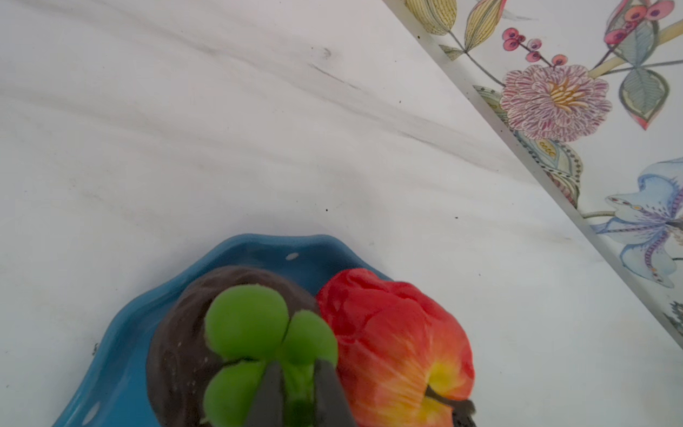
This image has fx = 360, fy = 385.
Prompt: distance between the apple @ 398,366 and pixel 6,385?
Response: 14.5 cm

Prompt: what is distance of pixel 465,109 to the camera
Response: 32.0 cm

